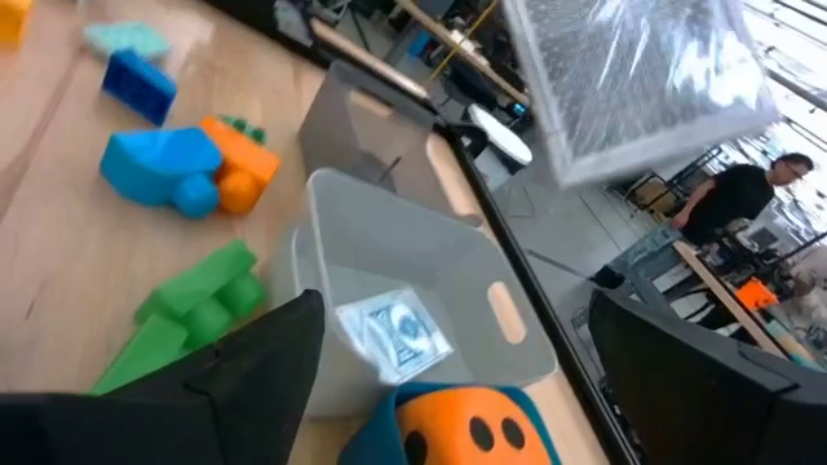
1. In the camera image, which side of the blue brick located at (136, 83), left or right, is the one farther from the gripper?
left
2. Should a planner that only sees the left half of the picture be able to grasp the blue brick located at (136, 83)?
yes
